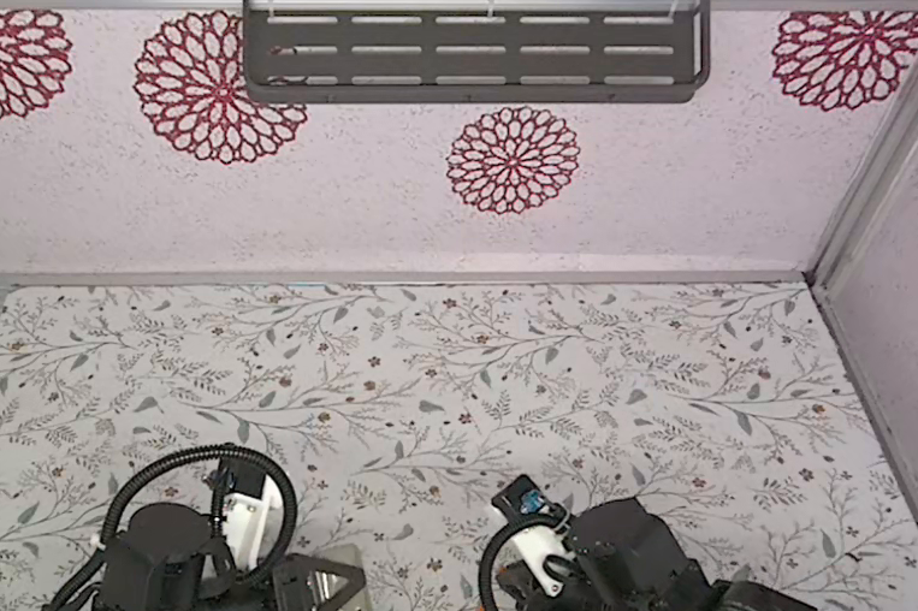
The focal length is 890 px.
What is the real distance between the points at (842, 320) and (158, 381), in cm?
94.3
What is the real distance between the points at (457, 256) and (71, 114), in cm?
54.1
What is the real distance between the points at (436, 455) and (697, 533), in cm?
30.2
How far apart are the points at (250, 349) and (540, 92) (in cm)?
47.7
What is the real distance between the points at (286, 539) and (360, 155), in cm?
63.6
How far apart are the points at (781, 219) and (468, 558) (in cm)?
65.6
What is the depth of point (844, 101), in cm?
108.1
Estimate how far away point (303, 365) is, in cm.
114.3
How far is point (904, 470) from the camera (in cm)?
109.8
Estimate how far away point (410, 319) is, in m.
1.191
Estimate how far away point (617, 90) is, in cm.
94.4
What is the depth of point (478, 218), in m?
1.221
